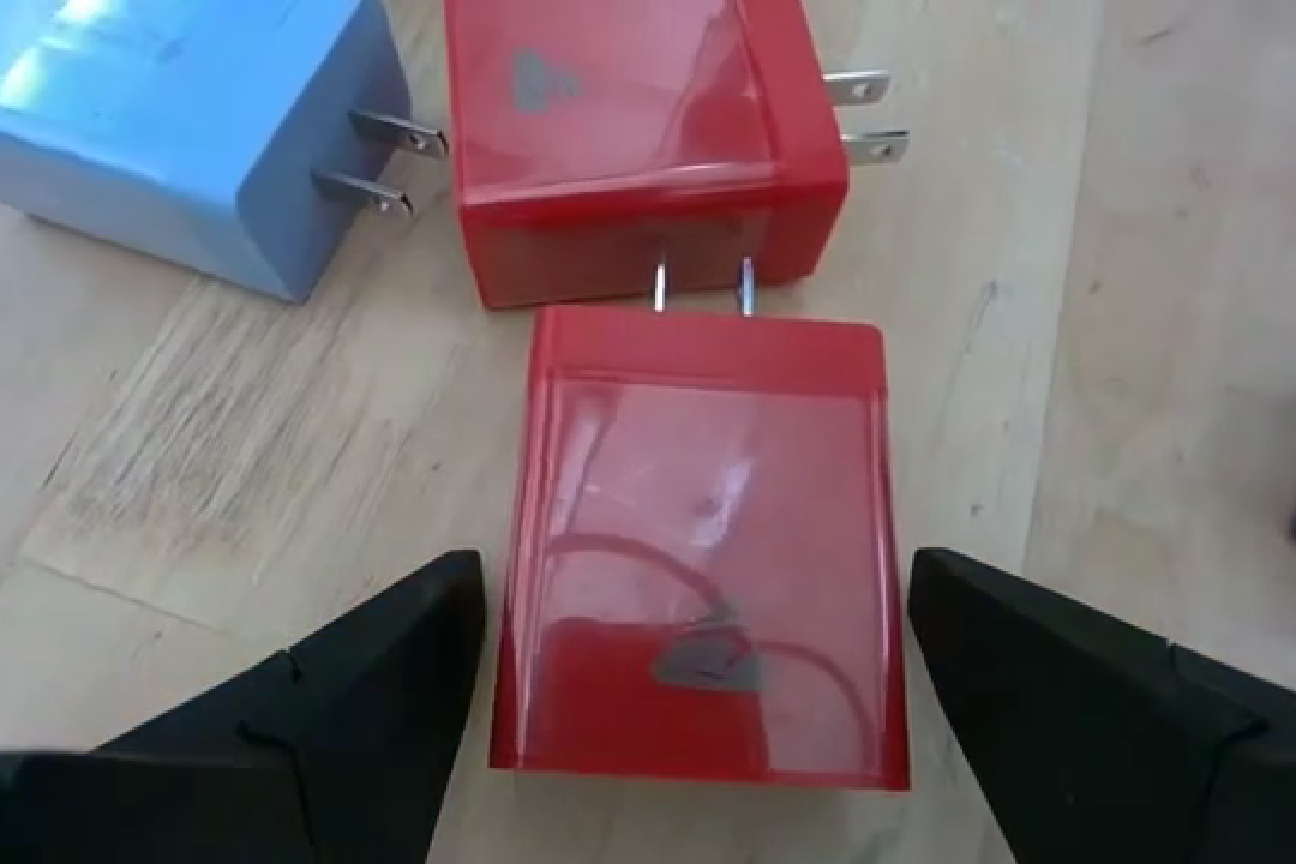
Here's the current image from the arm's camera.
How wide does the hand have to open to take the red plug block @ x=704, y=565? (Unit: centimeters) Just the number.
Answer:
4.4
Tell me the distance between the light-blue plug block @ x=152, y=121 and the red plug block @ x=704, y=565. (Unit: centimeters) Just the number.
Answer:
9.2
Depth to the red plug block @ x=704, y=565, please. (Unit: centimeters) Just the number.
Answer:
8.8
